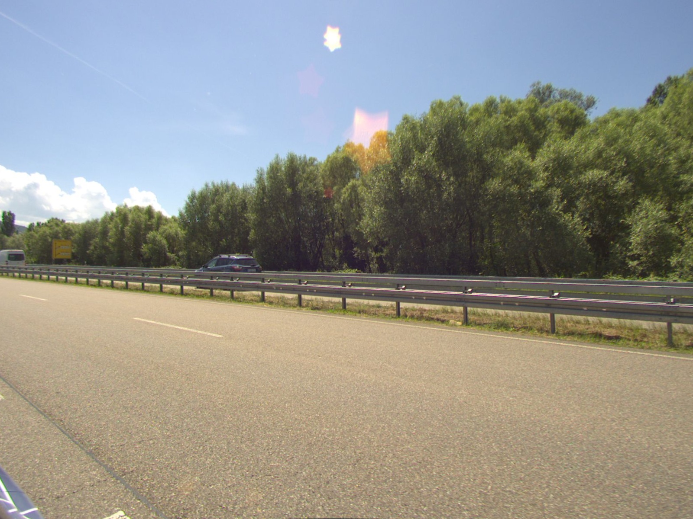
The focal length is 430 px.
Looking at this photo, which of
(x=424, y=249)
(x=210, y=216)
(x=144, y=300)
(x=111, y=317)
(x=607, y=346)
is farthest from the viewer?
(x=210, y=216)

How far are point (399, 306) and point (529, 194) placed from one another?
2123 centimetres

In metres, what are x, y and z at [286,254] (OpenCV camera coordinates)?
(-5.73, -0.40, 41.01)

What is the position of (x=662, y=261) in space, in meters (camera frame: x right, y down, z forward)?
(16.68, 0.10, 23.22)

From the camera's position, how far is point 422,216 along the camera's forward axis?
3221 cm

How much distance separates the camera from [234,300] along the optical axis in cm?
1645

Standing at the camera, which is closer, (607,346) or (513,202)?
(607,346)

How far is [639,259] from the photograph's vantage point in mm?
24324

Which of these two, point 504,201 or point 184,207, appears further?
point 184,207

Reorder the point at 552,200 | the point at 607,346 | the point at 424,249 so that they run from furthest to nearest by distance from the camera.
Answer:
the point at 424,249 > the point at 552,200 > the point at 607,346

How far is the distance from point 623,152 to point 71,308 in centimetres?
3052

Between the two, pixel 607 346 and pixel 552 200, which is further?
pixel 552 200

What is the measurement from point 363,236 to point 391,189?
277 inches

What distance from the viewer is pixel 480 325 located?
9.97 m

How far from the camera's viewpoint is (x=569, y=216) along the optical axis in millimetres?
28299

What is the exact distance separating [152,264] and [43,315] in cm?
4833

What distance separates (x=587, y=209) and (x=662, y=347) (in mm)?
23311

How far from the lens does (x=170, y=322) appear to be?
10.4 m

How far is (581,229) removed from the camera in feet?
81.9

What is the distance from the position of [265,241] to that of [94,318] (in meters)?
34.5

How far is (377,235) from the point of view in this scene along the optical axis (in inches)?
1259

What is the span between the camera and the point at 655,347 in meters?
7.60

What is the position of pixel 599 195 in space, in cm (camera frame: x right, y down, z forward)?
(1642, -404, 2852)
